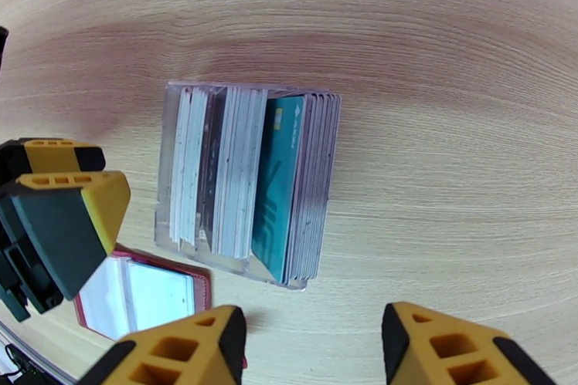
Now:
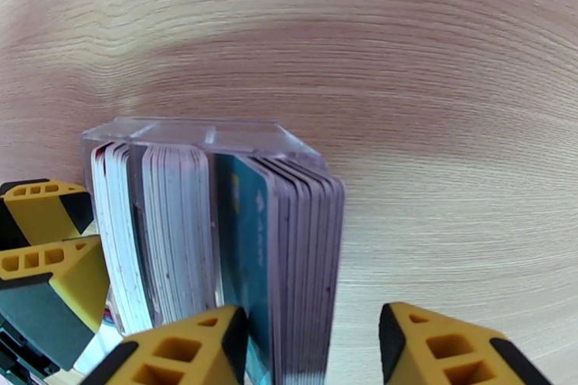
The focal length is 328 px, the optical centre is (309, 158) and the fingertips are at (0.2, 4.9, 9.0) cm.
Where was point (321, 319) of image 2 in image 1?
[324, 178]
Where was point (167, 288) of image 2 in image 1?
[224, 170]
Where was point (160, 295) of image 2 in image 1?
[218, 177]
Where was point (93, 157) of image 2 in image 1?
[183, 91]
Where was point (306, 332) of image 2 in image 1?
[314, 188]
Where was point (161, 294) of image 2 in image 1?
[219, 175]
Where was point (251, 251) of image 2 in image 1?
[286, 143]
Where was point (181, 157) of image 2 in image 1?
[252, 88]
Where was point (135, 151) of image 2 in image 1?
[214, 90]
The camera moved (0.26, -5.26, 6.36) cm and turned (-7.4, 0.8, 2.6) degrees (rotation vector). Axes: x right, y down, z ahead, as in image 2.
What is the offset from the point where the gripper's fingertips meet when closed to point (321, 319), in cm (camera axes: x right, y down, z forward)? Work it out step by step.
Match in image 1: (324, 178)
Lens distortion: too large to triangulate
Depth by eye ≈ 7.6 cm
Right of the camera ≈ 0.3 cm
Down from the camera ≈ 4.1 cm
From the fingertips = (right, down, depth) - fingertips = (0.3, 4.1, 7.6) - (0.2, 4.9, 9.0) = (0.1, -0.8, -1.4) cm
Between the fingers? maybe
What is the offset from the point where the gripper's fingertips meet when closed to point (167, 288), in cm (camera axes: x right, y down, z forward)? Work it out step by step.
Match in image 1: (224, 170)
Lens distortion: too large to triangulate
Depth by eye ≈ 8.9 cm
Right of the camera ≈ -4.5 cm
Down from the camera ≈ 4.1 cm
From the fingertips = (right, down, depth) - fingertips = (-4.5, 4.1, 8.9) - (0.2, 4.9, 9.0) = (-4.7, -0.8, -0.1) cm
Between the fingers? maybe
